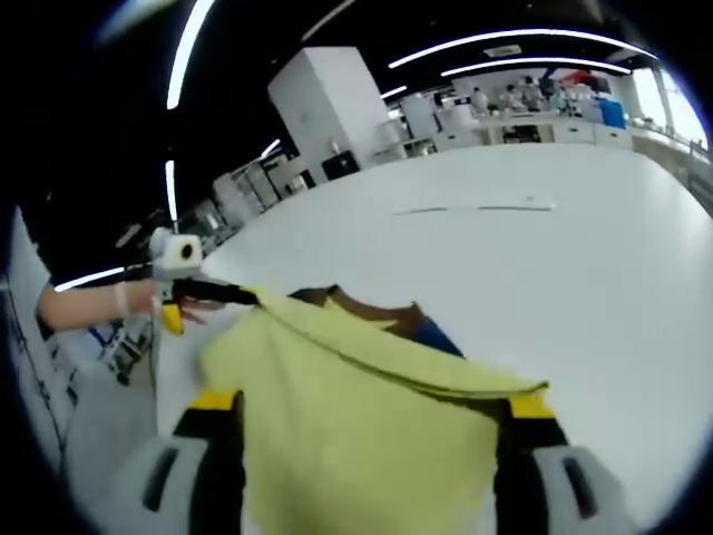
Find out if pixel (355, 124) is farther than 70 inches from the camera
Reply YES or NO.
YES
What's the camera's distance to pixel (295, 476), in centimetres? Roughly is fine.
about 12 centimetres
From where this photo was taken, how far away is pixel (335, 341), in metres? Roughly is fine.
about 0.20 metres
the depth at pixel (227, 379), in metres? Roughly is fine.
about 0.22 metres
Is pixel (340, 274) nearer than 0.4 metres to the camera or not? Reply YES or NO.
YES
